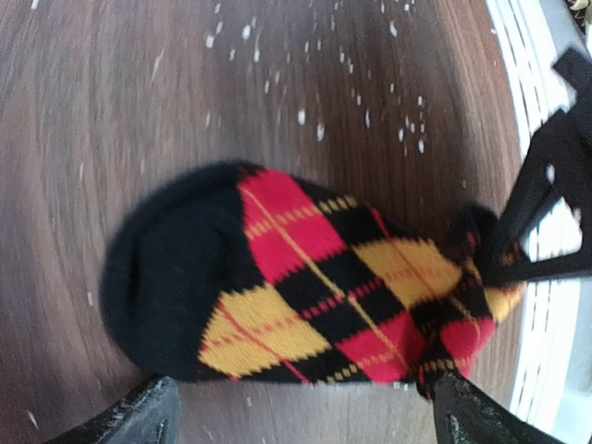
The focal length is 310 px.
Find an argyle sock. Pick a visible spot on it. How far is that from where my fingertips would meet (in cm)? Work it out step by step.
Where the fingertips would meet: pixel (307, 392), depth ≈ 9.3 cm
Argyle sock: pixel (250, 272), depth ≈ 10.3 cm
Forward = object depth - fingertip depth = 10.3 - 9.3 = 1.0 cm
Right of the fingertips ≈ -1.9 cm
Down from the fingertips ≈ -3.9 cm
Total distance = sqrt(forward^2 + right^2 + down^2) = sqrt(1.0^2 + (-1.9)^2 + (-3.9)^2) = 4.5 cm
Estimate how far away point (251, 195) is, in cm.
10.3
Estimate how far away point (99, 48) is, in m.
0.081
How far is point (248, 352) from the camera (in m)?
0.103
